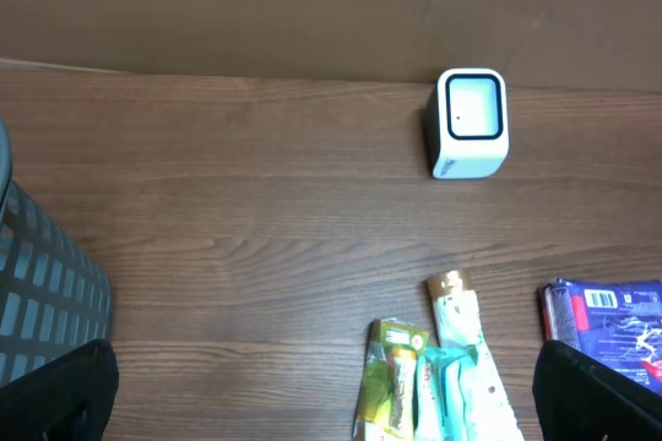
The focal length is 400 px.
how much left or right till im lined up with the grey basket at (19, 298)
Around 19.8 cm left.
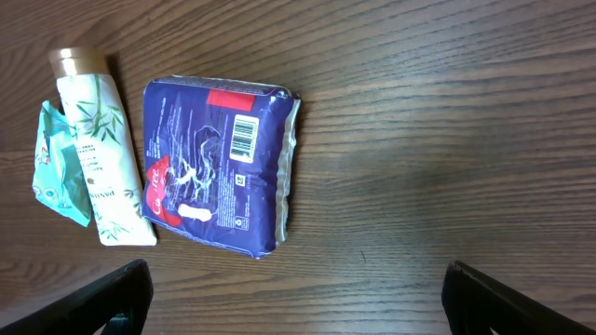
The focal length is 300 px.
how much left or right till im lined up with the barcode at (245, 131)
Around 3.7 cm left.
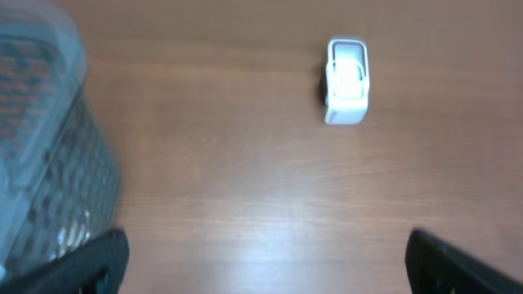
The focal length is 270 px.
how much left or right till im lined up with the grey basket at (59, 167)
Around 20.2 cm left.
